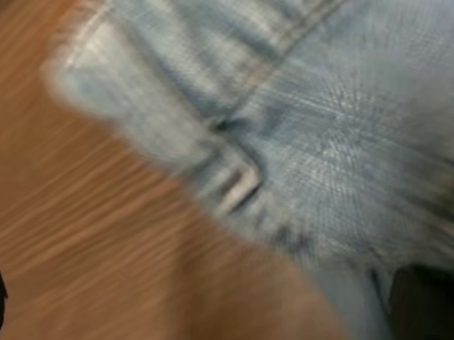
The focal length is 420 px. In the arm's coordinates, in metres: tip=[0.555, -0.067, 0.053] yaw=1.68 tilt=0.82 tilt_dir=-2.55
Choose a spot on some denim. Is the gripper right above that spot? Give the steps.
Denim: at (341, 57)
Where the gripper would land: (265, 275)
Error right in the image ≈ 0.030 m
Error up in the image ≈ 0.075 m
Image right, in the arm's axes = (cos(yaw), sin(yaw)) = (cos(1.68), sin(1.68)) = (-0.109, 0.994)
Image up, in the arm's axes = (-sin(yaw), cos(yaw)) = (-0.994, -0.109)
Move = error right × image right + error up × image up = 0.030 × (-0.109, 0.994) + 0.075 × (-0.994, -0.109) = (-0.078, 0.022) m
Target = tip + move = (0.555, -0.067) + (-0.078, 0.022) = (0.477, -0.045) m
Length of the move = √((-0.078)² + 0.022²) = 0.081 m
Lined up (within 0.02 m)? 0.081 ≥ 0.02, so no
